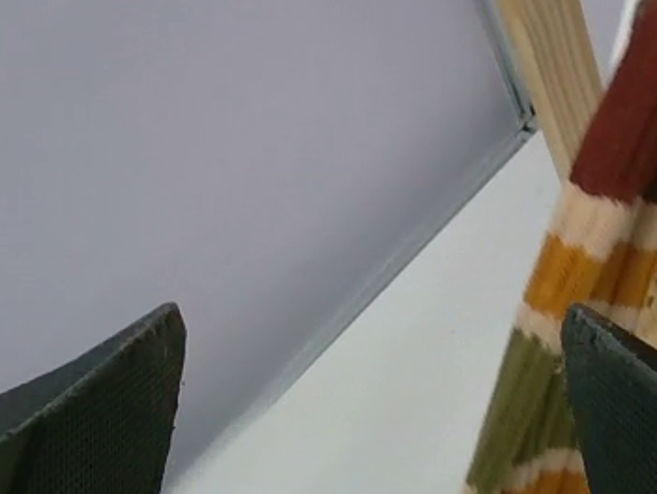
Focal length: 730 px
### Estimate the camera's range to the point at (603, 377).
12.0 centimeters

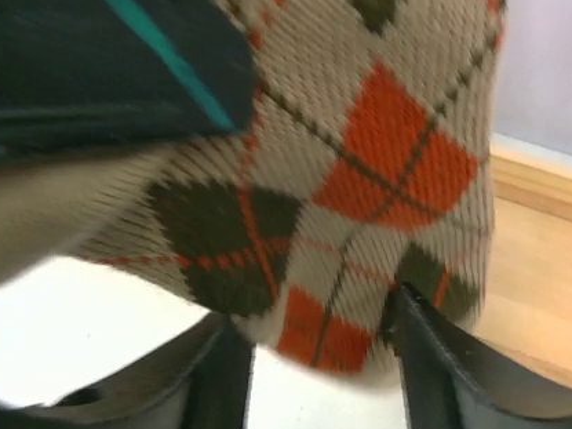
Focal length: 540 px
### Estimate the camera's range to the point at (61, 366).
38.1 centimeters

